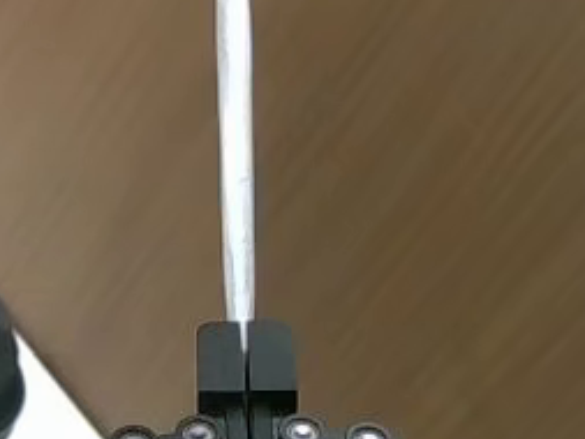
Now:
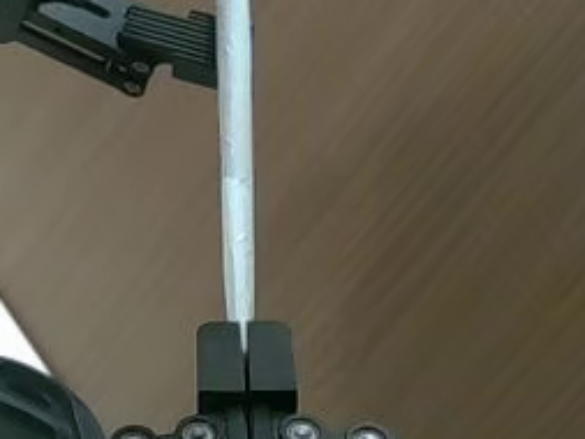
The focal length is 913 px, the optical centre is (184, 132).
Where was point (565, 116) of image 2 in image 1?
out of view
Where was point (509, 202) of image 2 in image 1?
[400, 76]
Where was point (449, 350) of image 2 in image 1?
[347, 221]
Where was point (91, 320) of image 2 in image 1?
[7, 217]
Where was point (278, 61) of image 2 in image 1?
out of view
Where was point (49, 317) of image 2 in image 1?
out of view
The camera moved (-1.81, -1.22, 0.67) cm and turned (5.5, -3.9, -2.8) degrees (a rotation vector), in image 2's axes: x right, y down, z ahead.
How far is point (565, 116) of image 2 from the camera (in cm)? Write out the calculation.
Match in image 1: out of view, so can't triangulate
Depth ≈ 40.9 cm
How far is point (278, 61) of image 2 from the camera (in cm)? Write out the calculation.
Match in image 1: out of view, so can't triangulate
Depth ≈ 50.7 cm
